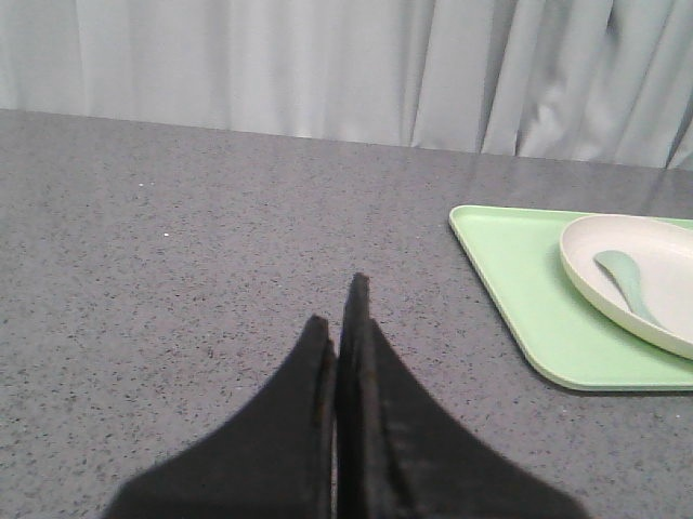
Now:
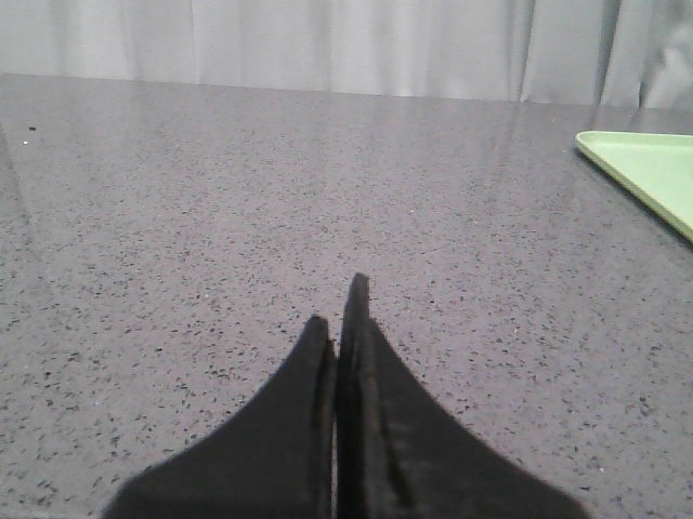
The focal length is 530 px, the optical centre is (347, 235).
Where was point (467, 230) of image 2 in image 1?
hidden
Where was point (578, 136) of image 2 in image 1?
[451, 212]
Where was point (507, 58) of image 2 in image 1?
[400, 107]
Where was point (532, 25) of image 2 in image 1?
[423, 79]
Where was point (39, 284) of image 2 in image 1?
out of view
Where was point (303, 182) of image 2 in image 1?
[191, 277]
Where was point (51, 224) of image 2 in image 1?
out of view
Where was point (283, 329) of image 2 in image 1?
hidden
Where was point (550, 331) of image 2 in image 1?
hidden
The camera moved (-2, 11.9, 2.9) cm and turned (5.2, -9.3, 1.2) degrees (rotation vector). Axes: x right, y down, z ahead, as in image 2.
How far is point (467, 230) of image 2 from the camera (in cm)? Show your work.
Same point in image 1: hidden, so can't triangulate
Depth ~ 35.0 cm
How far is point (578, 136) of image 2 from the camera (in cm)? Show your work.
Same point in image 1: (451, 212)
Lens distortion: small
Without the rotation = (451, 212) rotated by (-5.2, 9.3, -1.2) degrees = (544, 257)
Shift in y = 257 - 136 = 121 px
Pixels from centre = 257 - 235 = 22 px
Depth = (focal length * move down - pixels from centre * move ahead) / shift = (530 * 11.9 - 22 * 2.9) / 121 = (6307 - 63.8) / 121 = 6243.2 / 121 = 51.6 cm
